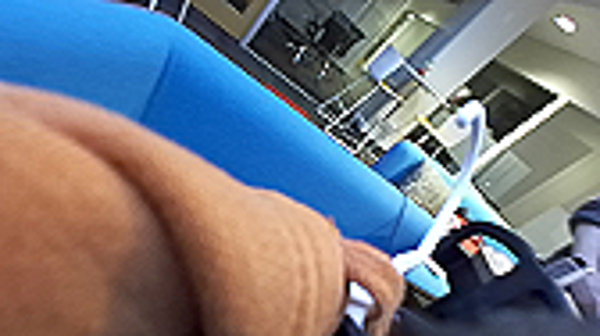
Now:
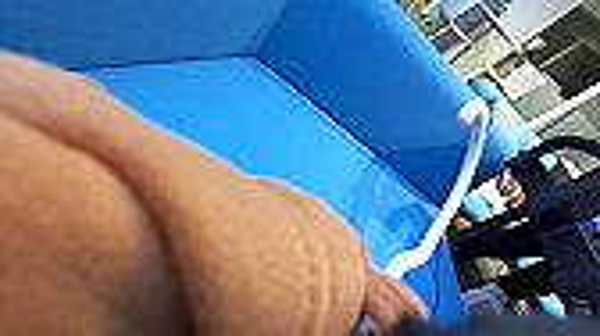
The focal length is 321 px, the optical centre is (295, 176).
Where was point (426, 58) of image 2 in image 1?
[319, 153]
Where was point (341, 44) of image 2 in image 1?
[218, 147]
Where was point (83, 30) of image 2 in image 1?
out of view
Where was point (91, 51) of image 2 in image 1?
out of view
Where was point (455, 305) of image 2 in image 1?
out of view
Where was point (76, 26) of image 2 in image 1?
out of view
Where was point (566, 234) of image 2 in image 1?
out of view
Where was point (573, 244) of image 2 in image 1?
out of view
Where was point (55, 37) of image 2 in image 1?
out of view
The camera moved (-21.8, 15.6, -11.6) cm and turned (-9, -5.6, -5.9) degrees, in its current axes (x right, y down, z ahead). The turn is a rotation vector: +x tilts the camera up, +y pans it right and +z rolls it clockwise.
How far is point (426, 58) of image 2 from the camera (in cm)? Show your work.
Same point in image 1: (319, 153)
Lens distortion: small
With the camera's turn undone = (319, 153) rotated by (9, 5.6, 5.9) degrees = (357, 105)
Shift in x = 357 - 426 = -69 px
Pixels from centre = 357 - 295 = 62 px
Depth = (focal length * move right - pixels from centre * move ahead) / shift = (321 * (-21.8) - 62 * (-11.6)) / (-69) = (-6997.8 - (-719.2)) / (-69) = -6278.6 / (-69) = 91.0 cm
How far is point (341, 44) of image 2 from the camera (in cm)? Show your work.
Same point in image 1: (218, 147)
Lens distortion: small
With the camera's turn undone = (218, 147) rotated by (9, 5.6, 5.9) degrees = (255, 90)
Shift in x = 255 - 341 = -86 px
Pixels from centre = 255 - 295 = -40 px
Depth = (focal length * move right - pixels from centre * move ahead) / shift = (321 * (-21.8) - (-40) * (-11.6)) / (-86) = (-6997.8 - 464) / (-86) = -7461.8 / (-86) = 86.8 cm
